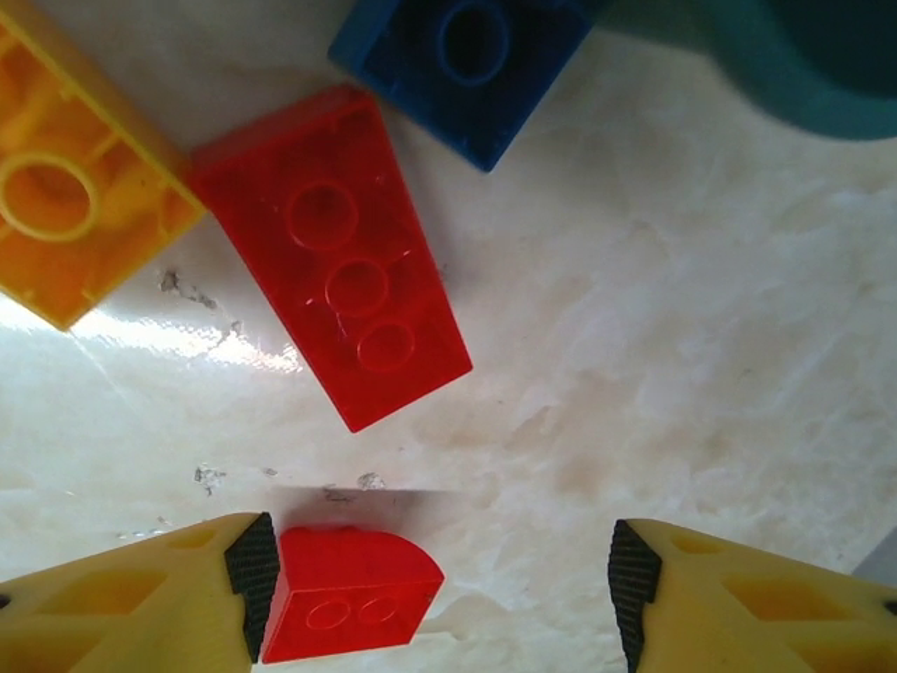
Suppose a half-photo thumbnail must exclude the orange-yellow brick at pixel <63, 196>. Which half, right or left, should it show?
right

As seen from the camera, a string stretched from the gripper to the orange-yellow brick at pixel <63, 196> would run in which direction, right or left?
left

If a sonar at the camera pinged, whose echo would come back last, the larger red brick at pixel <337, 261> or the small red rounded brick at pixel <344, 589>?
the small red rounded brick

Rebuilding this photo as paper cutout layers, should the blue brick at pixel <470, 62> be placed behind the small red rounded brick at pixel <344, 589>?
no

